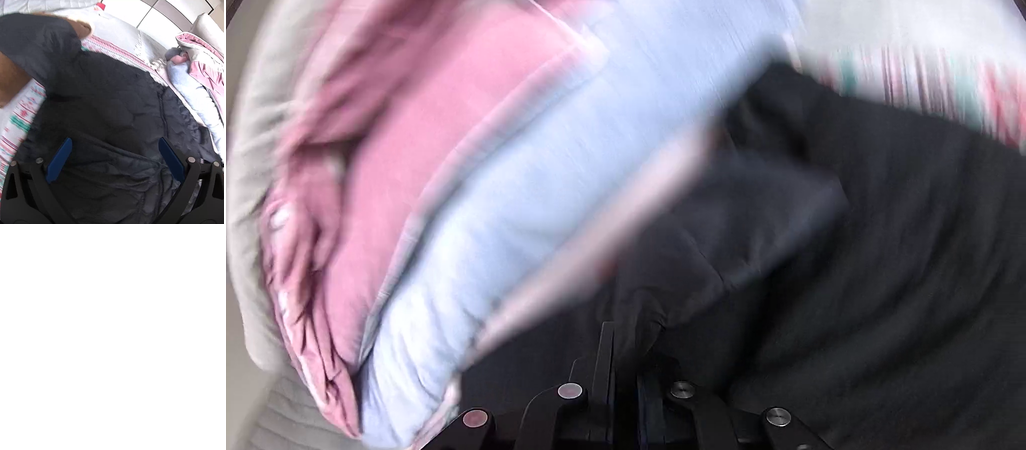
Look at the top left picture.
measured distance pixel (174, 70) to the dark jacket at pixel (101, 106): 0.400 m.
depth reading for the dark jacket at pixel (101, 106): 0.204 m.
Euclidean pixel (162, 173)–pixel (204, 75): 0.447 m.
pixel (204, 75) z-depth: 0.319 m.
pixel (180, 81) depth value: 0.404 m.
farthest of pixel (174, 70) and pixel (158, 154): Pixel (174, 70).
